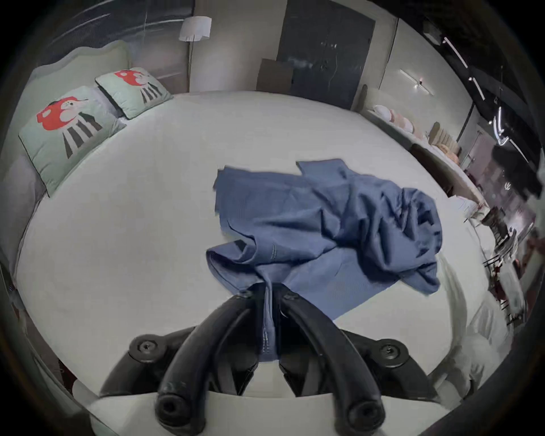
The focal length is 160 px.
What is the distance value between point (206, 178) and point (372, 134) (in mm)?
826

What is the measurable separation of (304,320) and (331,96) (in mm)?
3155

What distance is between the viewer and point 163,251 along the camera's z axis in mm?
153

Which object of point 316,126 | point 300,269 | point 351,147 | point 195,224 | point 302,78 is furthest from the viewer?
point 302,78

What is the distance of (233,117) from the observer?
45.4 centimetres

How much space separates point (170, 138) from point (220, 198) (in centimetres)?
28.5

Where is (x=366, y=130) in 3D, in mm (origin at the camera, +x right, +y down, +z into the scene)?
(482, -449, 667)

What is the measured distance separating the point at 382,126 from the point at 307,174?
247.2cm

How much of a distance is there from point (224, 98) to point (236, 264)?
894 mm

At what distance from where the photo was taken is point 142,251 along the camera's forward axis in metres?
0.147

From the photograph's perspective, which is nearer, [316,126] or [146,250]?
[146,250]

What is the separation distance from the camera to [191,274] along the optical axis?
0.145 m

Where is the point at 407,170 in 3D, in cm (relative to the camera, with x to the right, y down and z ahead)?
(49.7, -17.4, 44.3)

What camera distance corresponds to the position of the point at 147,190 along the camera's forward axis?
0.207 m

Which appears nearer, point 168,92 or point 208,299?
point 208,299

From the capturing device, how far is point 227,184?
22.9 centimetres

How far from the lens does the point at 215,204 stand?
8.13 inches

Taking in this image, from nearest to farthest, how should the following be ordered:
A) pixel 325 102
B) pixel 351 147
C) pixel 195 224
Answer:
1. pixel 195 224
2. pixel 351 147
3. pixel 325 102

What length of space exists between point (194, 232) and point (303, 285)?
13.6 centimetres

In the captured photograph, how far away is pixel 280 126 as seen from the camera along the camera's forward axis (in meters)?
0.442

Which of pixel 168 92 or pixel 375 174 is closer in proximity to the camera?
pixel 375 174

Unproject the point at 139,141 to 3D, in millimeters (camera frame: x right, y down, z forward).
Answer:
(-376, -215, 318)

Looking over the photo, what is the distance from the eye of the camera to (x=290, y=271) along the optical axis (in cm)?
15.9
